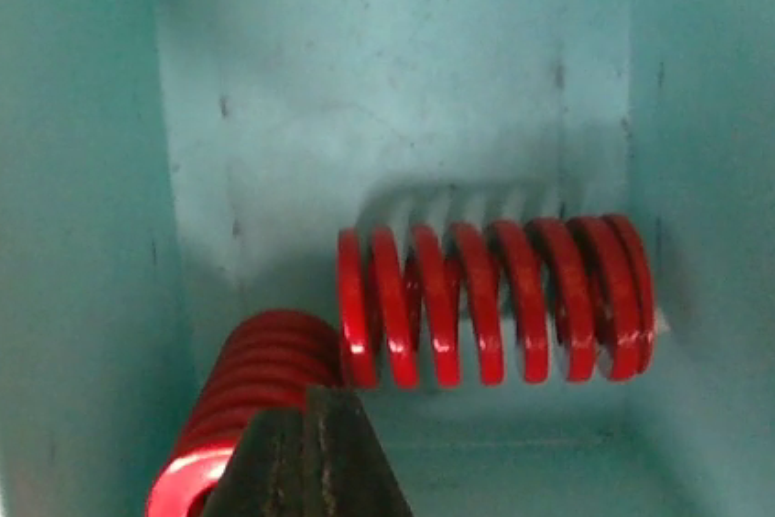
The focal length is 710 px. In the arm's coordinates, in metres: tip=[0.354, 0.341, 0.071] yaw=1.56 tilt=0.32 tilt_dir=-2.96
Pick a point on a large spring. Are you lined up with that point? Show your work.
Large spring: at (497, 297)
Spot straight below the gripper: (310, 317)
Gap right in the image ≈ 0.033 m
Gap up in the image ≈ 0.008 m
Image right, in the arm's axes = (cos(yaw), sin(yaw)) = (cos(1.56), sin(1.56)) = (0.011, 1.000)
Image up, in the arm's axes = (-sin(yaw), cos(yaw)) = (-1.000, 0.011)
Move = gap right × image right + gap up × image up = 0.033 × (0.011, 1.000) + 0.008 × (-1.000, 0.011) = (-0.008, 0.033) m
New position = tip + move = (0.354, 0.341) + (-0.008, 0.033) = (0.346, 0.374) m
Length of the move = √((-0.008)² + 0.033²) = 0.034 m
Lined up (within 0.02 m)? 0.034 ≥ 0.02, so no
